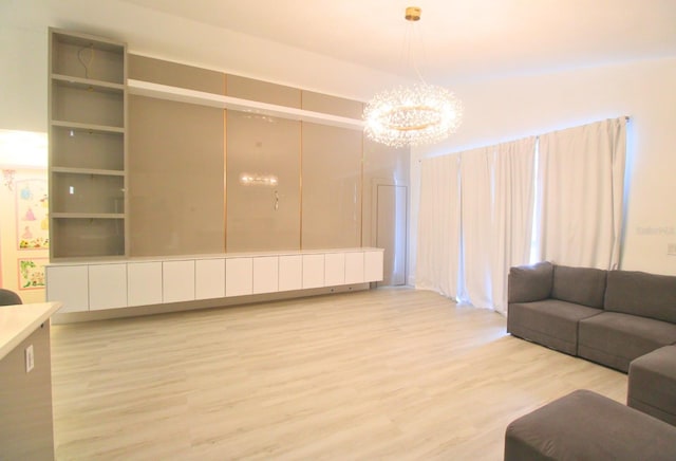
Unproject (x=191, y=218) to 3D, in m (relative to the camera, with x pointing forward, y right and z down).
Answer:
(4.93, -2.31, -0.19)

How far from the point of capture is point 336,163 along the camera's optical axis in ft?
20.2

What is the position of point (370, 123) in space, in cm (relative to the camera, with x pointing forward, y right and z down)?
(386, 40, -132)

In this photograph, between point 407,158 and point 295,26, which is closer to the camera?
point 295,26

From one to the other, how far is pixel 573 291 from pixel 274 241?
4.44m

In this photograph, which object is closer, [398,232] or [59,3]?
[59,3]

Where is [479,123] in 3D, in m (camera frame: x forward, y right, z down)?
(5.38, 2.43, -1.84)

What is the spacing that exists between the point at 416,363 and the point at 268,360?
1.54m

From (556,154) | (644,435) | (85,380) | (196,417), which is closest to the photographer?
(644,435)

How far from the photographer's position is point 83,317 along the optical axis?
433 centimetres

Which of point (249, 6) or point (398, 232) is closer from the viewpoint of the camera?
point (249, 6)

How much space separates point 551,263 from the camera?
4234 millimetres

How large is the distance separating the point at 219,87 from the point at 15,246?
4.14 meters

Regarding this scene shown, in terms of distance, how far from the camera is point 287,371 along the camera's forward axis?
3059 millimetres

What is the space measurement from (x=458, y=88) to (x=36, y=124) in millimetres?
6392

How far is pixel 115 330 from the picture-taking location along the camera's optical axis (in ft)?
13.3

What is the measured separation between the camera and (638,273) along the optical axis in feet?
11.3

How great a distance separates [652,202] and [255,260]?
510cm

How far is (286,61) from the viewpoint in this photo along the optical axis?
4492 millimetres

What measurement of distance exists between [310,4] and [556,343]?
4.45 meters

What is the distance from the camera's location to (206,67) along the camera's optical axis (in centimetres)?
480

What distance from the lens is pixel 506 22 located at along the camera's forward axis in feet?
10.1

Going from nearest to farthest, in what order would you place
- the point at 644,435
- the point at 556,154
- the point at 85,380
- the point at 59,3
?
1. the point at 644,435
2. the point at 85,380
3. the point at 59,3
4. the point at 556,154
